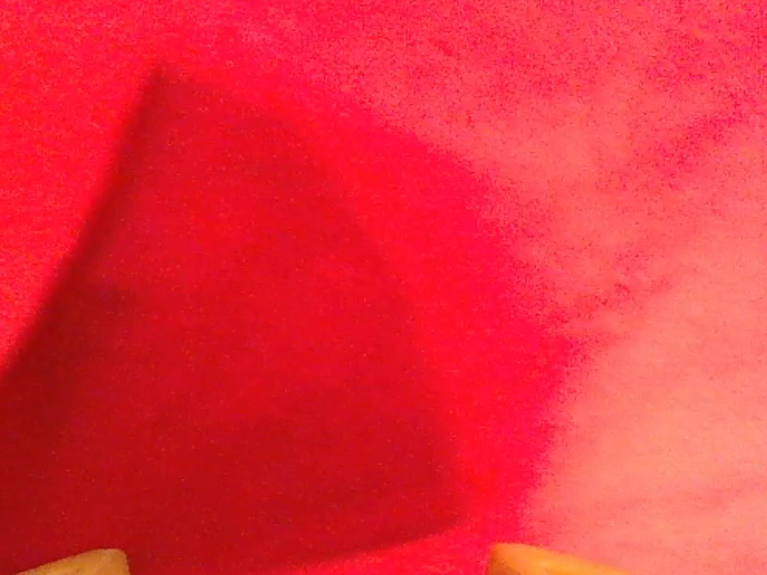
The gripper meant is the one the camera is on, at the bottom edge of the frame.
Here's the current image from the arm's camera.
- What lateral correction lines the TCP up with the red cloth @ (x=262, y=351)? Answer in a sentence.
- Compared with the fingertips, the red cloth sits off to the side by 7mm to the left.
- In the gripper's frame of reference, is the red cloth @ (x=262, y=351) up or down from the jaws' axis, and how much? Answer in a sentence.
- The gripper's vertical error to the red cloth @ (x=262, y=351), expressed in its own frame, is 31mm up.
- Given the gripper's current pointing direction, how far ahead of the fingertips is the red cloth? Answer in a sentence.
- Moving straight along its axis, the tool tip reaches the level of the red cloth after 14mm.
